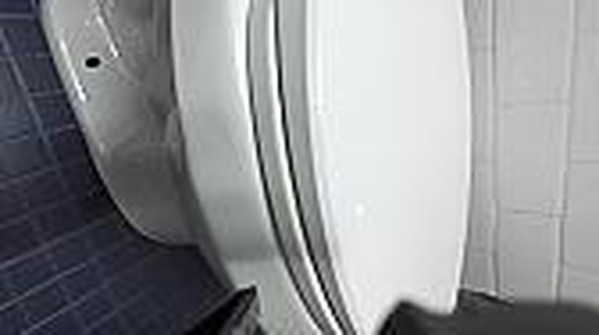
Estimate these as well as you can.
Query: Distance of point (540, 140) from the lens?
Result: Close to 16.7 in.
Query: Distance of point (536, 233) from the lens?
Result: Close to 18.1 in.
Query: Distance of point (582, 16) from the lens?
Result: Close to 14.3 in.
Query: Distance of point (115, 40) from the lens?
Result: Close to 19.2 in.
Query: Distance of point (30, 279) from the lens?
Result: Close to 17.9 in.
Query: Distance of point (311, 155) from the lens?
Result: Close to 7.0 in.
